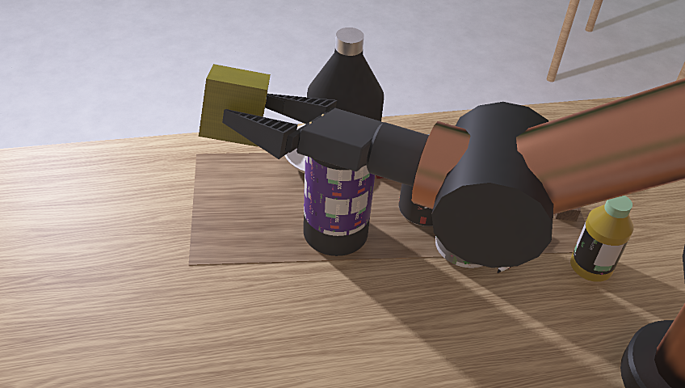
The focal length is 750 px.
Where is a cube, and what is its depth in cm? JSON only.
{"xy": [233, 98], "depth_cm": 72.5}
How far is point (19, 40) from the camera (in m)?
2.52
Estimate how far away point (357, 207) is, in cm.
93.4
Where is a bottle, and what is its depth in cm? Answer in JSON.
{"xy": [603, 240], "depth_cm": 93.2}
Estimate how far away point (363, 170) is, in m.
0.89
